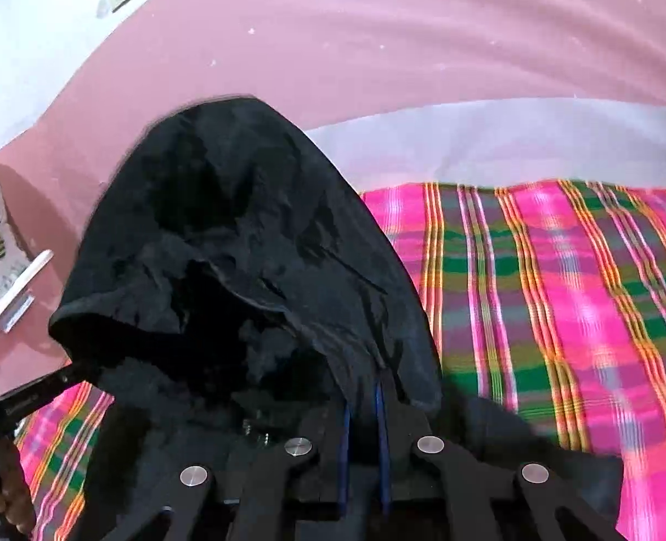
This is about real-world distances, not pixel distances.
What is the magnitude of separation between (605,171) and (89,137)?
128.7 centimetres

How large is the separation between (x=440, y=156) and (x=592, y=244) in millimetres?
310

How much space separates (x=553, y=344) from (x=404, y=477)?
0.32 metres

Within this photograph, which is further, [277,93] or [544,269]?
[277,93]

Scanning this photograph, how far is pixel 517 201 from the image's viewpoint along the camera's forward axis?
0.51 metres

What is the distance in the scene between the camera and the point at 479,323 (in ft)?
1.17

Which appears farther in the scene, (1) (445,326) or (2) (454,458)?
(1) (445,326)

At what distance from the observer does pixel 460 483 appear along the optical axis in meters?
0.06

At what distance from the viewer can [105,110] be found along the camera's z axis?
2.264ft

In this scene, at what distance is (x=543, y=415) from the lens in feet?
0.80

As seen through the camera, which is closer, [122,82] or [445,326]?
[445,326]

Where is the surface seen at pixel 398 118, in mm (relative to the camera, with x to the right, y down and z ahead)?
(112, -274, 556)

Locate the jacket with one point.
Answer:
(231, 234)

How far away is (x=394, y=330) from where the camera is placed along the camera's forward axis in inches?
4.99

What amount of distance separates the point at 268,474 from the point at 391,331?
0.08 m

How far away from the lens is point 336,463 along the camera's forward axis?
0.225ft

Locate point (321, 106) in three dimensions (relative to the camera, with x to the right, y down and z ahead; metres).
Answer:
(-0.026, -0.306, 0.581)

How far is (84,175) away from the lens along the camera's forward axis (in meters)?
0.85
